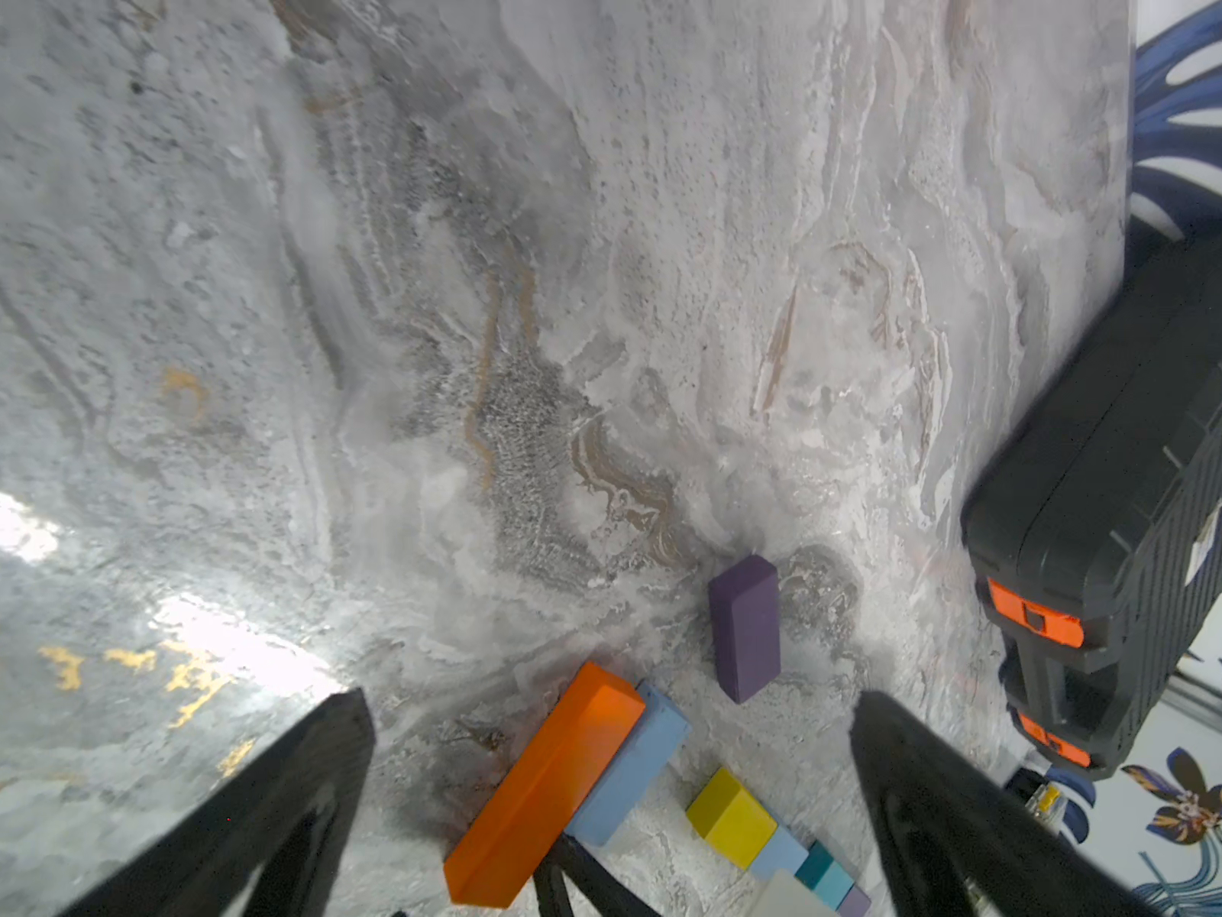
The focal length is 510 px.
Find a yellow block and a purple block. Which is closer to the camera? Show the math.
Yellow block: at (732, 814), depth ≈ 26.2 cm
Purple block: at (745, 628), depth ≈ 22.6 cm
Comparison: 22.6 < 26.2
Closer to the camera: purple block
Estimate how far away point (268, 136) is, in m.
0.113
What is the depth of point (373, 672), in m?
0.159
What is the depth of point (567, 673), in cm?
20.0
